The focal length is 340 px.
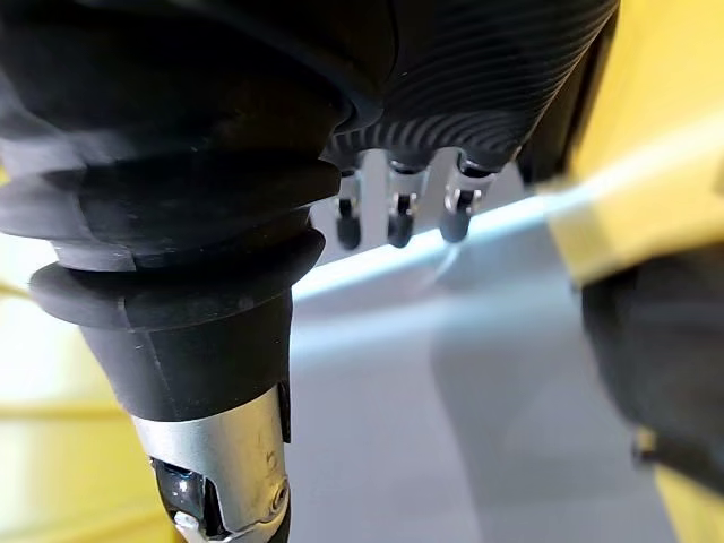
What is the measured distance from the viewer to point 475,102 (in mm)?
84

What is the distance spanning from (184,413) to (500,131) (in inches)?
4.53

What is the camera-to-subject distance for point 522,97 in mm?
85

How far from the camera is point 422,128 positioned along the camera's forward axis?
94 mm

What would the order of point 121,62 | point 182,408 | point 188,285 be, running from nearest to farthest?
point 121,62, point 188,285, point 182,408

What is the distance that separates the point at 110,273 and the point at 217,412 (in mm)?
47

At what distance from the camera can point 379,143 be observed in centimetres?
9.8

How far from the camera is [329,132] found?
6.9 centimetres

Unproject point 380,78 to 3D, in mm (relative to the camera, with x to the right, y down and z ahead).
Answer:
(5, -38, 63)

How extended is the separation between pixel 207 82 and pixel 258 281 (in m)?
0.034

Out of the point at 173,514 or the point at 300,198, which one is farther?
the point at 173,514

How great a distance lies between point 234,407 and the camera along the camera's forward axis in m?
0.092

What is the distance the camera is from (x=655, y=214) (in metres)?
0.211

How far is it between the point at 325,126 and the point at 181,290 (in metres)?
0.041

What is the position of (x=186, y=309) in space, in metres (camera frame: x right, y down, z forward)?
(-0.030, 0.004, 0.062)

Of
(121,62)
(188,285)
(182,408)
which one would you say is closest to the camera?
(121,62)

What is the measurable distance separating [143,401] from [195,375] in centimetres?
1.5

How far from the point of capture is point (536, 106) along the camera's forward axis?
0.292ft

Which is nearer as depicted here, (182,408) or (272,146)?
(272,146)

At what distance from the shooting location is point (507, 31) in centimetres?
6.6

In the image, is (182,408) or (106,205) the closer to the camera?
(106,205)

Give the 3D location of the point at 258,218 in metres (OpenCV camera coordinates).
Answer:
(-0.017, -0.012, 0.061)

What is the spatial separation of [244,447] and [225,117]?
0.283ft
